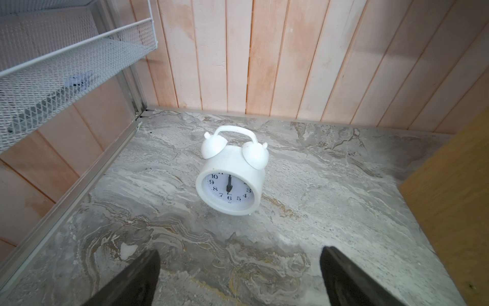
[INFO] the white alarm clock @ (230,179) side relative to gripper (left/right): left
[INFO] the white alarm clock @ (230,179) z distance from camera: 209 millimeters
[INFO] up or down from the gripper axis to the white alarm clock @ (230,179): down
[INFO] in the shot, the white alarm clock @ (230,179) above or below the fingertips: above
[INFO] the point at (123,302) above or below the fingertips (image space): below
